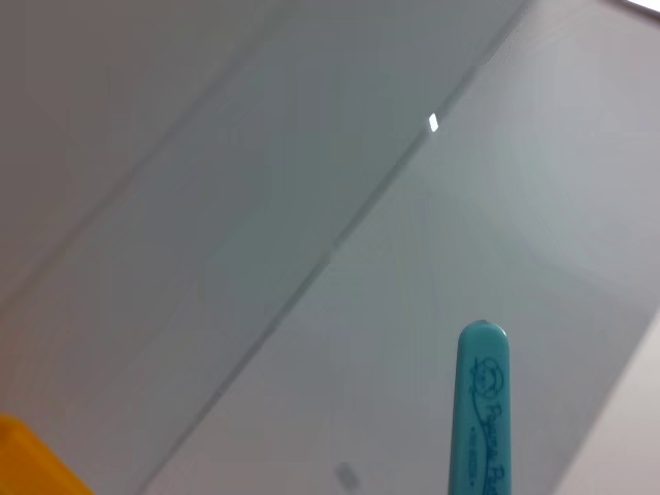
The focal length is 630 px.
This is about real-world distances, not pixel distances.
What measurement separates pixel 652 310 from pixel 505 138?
1.018 feet

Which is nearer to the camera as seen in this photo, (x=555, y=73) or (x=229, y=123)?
(x=229, y=123)

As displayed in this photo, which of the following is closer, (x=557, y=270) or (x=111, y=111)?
(x=111, y=111)

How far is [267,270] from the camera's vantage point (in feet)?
2.56

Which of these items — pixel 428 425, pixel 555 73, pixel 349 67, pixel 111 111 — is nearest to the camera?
pixel 111 111

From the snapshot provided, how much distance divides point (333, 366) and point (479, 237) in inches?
10.72

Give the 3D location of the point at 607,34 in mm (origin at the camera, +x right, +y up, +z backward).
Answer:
(441, 335, -983)

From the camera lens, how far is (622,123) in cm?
92.6

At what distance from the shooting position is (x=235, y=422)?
0.82 m

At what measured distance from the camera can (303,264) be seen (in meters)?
0.86

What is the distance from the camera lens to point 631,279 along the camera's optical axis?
840 millimetres

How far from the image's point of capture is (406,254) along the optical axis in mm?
891

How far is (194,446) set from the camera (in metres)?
0.82

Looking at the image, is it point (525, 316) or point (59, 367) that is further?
point (525, 316)

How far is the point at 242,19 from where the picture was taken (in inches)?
20.51

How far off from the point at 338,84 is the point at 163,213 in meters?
0.26

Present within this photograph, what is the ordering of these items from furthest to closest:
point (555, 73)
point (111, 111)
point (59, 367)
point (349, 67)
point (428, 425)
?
point (555, 73) > point (428, 425) > point (349, 67) > point (59, 367) > point (111, 111)

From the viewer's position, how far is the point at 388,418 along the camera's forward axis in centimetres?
80.3

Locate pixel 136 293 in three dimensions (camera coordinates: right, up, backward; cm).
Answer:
(-17.5, -4.1, -59.2)

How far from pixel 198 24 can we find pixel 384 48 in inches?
12.16

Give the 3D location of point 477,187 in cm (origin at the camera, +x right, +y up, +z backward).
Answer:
(22.4, 9.1, -91.1)

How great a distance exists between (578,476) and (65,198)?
2.137 feet

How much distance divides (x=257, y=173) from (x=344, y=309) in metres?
0.28
